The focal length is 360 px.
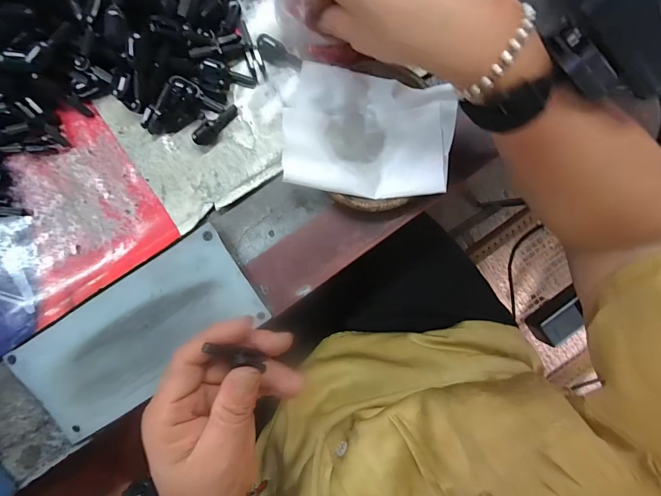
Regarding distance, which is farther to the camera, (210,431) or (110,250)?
(110,250)

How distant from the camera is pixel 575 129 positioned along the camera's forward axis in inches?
8.27

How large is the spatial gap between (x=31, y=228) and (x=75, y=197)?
4.4cm

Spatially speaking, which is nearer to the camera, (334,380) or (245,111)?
(245,111)

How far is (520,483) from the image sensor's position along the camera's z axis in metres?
0.201

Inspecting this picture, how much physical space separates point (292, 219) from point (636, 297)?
24.1 centimetres

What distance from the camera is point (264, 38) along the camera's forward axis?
11.18 inches

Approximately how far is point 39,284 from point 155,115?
0.560ft

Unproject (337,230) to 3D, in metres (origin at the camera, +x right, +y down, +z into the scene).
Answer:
(0.006, -0.015, 0.302)

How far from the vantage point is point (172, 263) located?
0.966ft

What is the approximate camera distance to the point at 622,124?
0.214 m

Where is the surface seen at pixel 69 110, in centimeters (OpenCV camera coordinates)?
(-20.9, -11.0, 28.7)

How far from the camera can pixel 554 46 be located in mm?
197

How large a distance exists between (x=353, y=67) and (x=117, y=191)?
216 millimetres

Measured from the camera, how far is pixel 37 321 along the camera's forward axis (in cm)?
29.4

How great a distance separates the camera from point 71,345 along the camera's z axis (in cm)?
29.3

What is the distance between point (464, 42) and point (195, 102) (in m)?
0.204

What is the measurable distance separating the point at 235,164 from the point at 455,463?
273mm

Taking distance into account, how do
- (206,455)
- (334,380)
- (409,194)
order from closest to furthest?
1. (206,455)
2. (409,194)
3. (334,380)

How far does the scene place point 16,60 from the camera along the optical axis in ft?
0.850

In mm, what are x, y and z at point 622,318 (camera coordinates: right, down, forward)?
(182, 44, 223)

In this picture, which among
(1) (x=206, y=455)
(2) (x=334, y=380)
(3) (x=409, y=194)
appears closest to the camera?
(1) (x=206, y=455)
